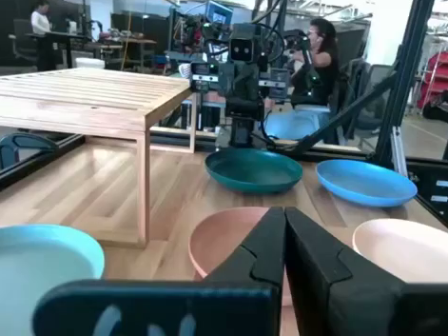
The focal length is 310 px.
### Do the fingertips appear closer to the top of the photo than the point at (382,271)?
Yep.

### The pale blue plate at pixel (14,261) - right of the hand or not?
Nope.

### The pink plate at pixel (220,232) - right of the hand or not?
Nope.

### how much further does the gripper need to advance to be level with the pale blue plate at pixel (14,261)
The remaining forward travel before the fingers are even with the pale blue plate at pixel (14,261) is 18.0 cm.

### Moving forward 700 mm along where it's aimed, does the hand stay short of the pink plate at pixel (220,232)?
Nope.

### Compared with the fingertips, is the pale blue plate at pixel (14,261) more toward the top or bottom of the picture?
The pale blue plate at pixel (14,261) is closer to the bottom edge than the fingertips.

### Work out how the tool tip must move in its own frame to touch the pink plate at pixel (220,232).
The fingertips will meet the pink plate at pixel (220,232) after a gripper-frame move of 6.5 cm left, 17.8 cm down and 27.8 cm forward.

